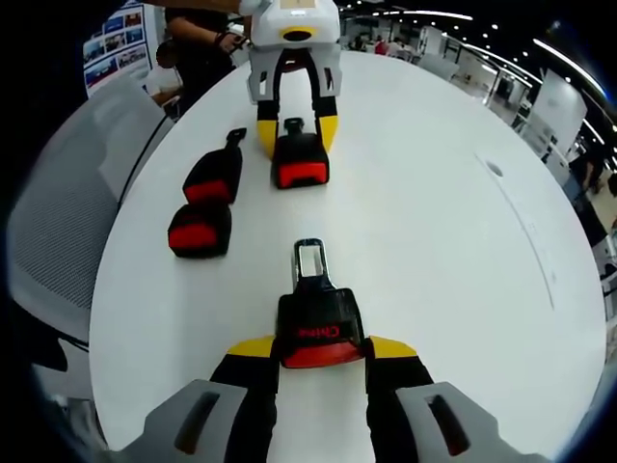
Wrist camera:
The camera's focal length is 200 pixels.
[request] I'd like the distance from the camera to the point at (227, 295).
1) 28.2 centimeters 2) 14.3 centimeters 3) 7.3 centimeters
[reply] 2)
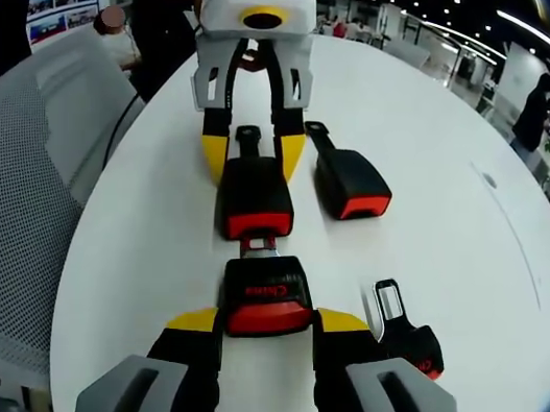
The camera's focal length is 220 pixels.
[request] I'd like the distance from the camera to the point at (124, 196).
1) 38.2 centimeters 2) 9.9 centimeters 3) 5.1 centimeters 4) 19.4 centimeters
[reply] 4)
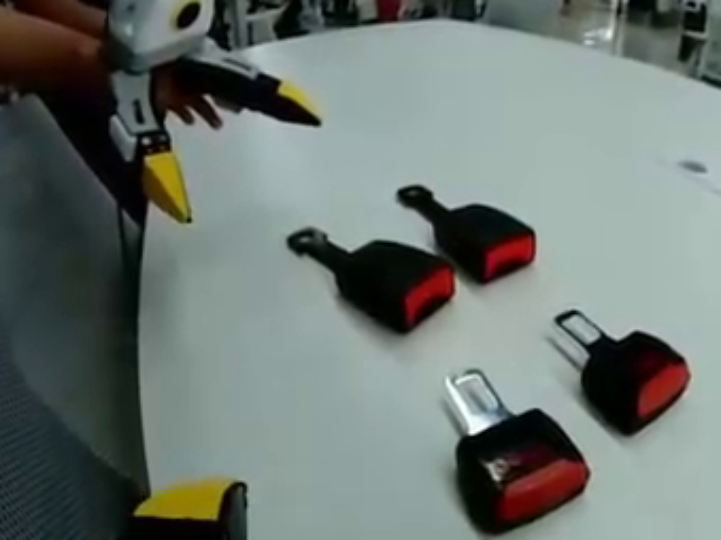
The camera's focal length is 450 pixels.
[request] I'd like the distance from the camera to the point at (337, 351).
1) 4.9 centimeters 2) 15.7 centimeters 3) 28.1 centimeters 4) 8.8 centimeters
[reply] 3)
